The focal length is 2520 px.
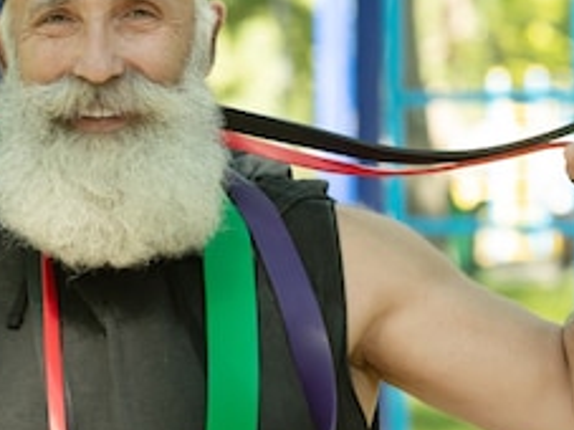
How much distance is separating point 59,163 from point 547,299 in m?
22.0

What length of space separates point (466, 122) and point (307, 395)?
39.1 metres

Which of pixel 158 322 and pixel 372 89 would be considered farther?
pixel 372 89

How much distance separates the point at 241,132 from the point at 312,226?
25cm

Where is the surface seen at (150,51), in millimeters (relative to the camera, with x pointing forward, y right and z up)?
(2786, -151, 180)

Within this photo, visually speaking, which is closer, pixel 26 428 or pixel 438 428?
pixel 26 428

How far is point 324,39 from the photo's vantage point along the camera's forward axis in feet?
30.5

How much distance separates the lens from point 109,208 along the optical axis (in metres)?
2.74

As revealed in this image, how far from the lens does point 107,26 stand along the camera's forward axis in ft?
9.08

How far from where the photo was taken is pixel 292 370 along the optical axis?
272 cm

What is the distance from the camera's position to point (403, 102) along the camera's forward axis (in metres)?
8.71

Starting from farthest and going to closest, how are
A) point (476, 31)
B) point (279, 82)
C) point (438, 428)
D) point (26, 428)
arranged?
point (476, 31), point (279, 82), point (438, 428), point (26, 428)

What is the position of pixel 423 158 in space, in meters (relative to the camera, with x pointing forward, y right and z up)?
(2.97, 0.16, 0.07)

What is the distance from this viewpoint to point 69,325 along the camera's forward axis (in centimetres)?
277

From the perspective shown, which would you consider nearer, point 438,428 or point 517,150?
point 517,150

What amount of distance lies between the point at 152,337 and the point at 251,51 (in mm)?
30095

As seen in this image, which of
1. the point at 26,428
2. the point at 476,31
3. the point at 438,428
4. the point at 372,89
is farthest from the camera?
the point at 476,31

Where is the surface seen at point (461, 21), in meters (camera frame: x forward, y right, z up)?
(34.49, 2.37, 2.63)

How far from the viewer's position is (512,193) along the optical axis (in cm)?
2471

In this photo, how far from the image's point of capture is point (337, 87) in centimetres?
926

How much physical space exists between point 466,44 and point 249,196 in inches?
1302

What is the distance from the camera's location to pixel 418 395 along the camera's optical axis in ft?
9.51

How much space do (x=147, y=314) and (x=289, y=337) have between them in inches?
6.7
